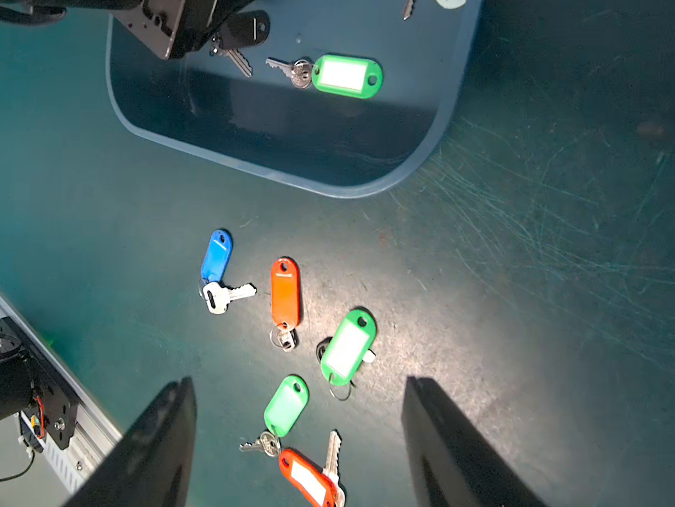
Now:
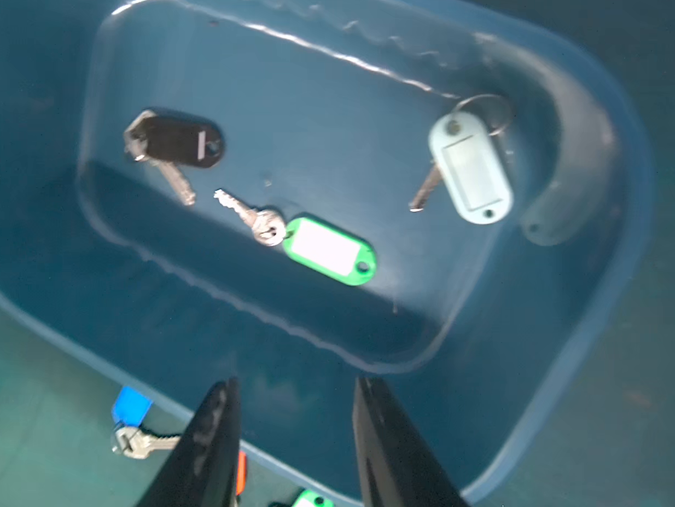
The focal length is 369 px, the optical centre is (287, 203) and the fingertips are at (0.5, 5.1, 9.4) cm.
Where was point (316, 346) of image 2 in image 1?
[347, 156]
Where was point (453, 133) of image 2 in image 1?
out of view
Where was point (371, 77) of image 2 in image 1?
out of view
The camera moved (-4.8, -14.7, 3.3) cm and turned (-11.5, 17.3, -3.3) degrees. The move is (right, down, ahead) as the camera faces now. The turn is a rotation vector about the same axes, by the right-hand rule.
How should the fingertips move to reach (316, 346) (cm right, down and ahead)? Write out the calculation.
In image 1: (347, 156)
Lens distortion: small
Corrected for the turn = (347, 156) rotated by (11.5, -17.3, 3.3) degrees = (240, 78)
Shift in y = 78 − 346 = -268 px
Pixels from centre = 78 − 203 = -125 px
Depth = (focal length × move down − pixels from centre × move ahead) ÷ shift = (369 × (-14.7) − (-125) × 3.3) ÷ (-268) = (-5424.3 − (-412.5)) ÷ (-268) = -5011.8 ÷ (-268) = 18.7 cm
Right of the camera ≈ 1.5 cm
Down from the camera ≈ 6.8 cm
Offset = (right, down, depth) − fingertips = (1.5, 6.8, 18.7) − (0.5, 5.1, 9.4) = (1.0, 1.7, 9.3) cm
If I closed now, would that point be between the fingertips? no
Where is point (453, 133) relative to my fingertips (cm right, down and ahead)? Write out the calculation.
In image 1: out of view, so can't triangulate
Depth by eye ≈ 16.1 cm
Right of the camera ≈ 7.2 cm
Down from the camera ≈ -2.8 cm
Offset = (right, down, depth) − fingertips = (7.2, -2.8, 16.1) − (0.5, 5.1, 9.4) = (6.7, -7.9, 6.7) cm
If I closed now, would that point be between the fingertips? no
